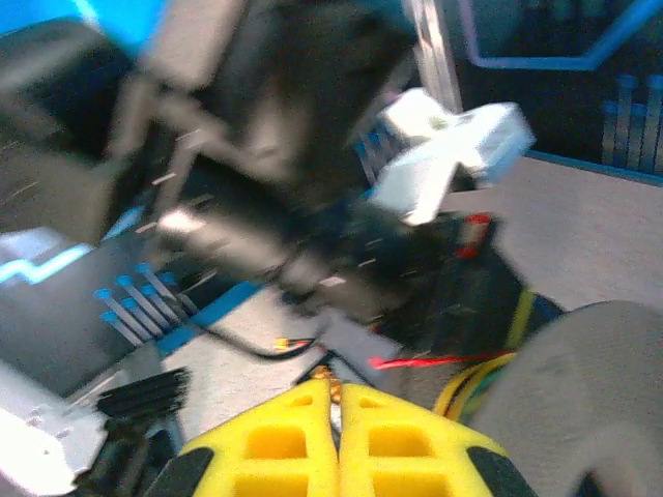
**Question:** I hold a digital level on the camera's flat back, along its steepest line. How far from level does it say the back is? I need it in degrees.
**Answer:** 55 deg

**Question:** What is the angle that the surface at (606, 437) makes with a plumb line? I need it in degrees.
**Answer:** 17 deg

